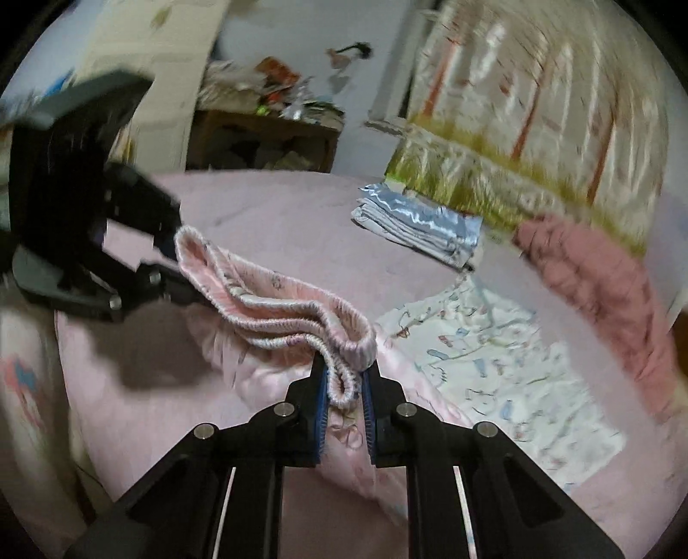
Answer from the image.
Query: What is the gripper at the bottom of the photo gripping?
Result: It is gripping the edge of a pink printed garment.
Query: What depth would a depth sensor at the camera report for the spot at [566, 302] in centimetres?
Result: approx. 69 centimetres
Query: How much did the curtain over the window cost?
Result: Can't tell from the photo
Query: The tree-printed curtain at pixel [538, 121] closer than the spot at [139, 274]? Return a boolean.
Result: false
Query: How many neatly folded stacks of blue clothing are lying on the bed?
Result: There is one folded blue stack on the bed.
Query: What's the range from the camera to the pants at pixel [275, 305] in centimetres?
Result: approx. 13 centimetres
